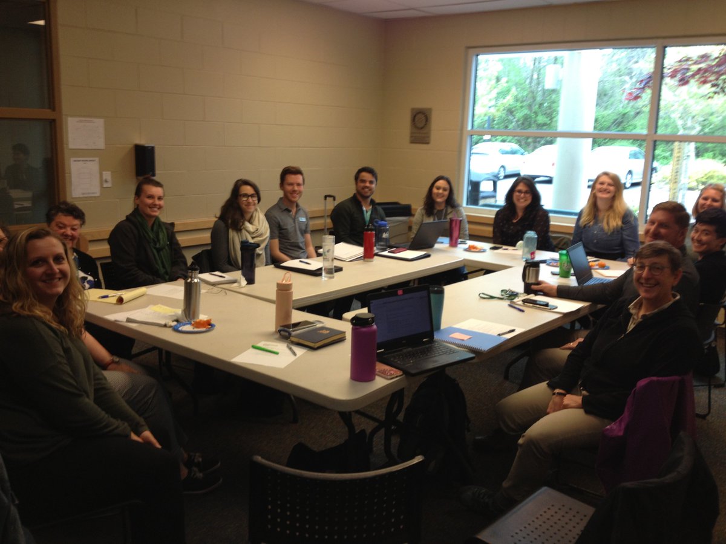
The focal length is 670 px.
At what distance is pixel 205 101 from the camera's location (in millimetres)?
5270

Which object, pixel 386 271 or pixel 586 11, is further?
pixel 586 11

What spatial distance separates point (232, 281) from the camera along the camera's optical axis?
11.6ft

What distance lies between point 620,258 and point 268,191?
296 cm

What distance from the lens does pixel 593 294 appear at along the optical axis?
11.0ft

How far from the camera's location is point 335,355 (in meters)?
2.43

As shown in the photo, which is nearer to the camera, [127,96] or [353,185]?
[127,96]

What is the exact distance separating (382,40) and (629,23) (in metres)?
2.43

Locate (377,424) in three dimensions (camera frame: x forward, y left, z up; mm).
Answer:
(3445, -73, -789)

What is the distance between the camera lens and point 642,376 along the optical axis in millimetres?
2338

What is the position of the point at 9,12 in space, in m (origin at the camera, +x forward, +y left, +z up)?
(4.06, 2.15, 1.58)

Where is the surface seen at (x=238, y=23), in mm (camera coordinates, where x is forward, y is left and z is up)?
(5391, 1009, 2011)

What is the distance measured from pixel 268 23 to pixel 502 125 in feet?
7.94

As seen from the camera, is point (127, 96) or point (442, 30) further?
point (442, 30)

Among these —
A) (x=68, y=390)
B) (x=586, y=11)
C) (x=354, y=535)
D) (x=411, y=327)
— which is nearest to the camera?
(x=354, y=535)

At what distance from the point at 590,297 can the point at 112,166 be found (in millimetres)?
3311

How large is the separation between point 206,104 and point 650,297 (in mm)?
3931

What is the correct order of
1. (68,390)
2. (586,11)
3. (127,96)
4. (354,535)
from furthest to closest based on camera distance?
(586,11)
(127,96)
(68,390)
(354,535)

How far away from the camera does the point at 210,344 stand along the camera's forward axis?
2.51 metres

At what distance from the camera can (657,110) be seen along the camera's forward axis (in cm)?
566

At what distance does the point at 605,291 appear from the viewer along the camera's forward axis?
332 cm

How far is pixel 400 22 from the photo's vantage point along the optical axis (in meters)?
6.75

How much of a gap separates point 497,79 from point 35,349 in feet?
18.1
